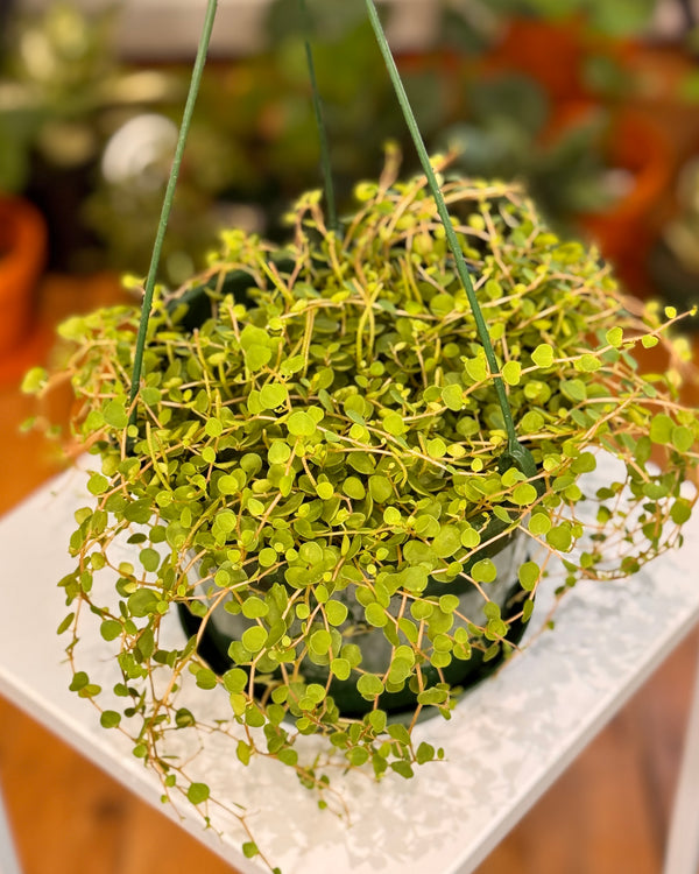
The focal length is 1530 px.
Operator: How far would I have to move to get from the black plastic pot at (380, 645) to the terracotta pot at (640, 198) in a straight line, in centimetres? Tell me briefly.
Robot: 67.0 centimeters or so.
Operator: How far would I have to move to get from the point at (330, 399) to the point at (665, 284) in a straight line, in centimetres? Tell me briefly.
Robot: 64.0 centimeters or so.
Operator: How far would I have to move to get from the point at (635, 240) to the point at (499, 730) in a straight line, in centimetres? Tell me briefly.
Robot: 68.7 centimeters or so.
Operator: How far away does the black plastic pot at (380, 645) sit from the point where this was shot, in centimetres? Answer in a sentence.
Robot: That's 59.1 centimeters.
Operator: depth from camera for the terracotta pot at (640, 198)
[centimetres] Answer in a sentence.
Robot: It's roughly 117.0 centimeters from the lens.
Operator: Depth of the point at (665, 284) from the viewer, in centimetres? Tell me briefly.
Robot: 117.1 centimeters.
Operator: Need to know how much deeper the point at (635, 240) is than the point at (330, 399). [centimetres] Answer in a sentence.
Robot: The point at (635, 240) is 62.6 centimeters farther back.
